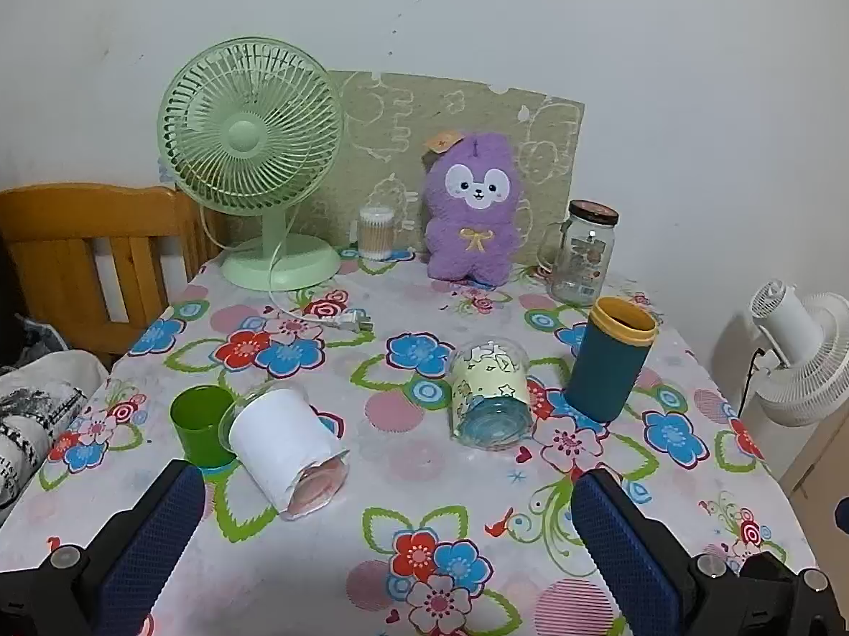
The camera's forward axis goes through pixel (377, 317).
Write the position of the purple plush toy relative to the camera as x, y, z, in inches, using the axes x right, y down, z forward.
(4.9, -8.6, 22.9)

Please state where the green cup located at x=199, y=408 is relative to the camera as three numbers (x, y, z) in inches, using axes x right, y down, z forward.
(-6.0, 2.3, 13.3)

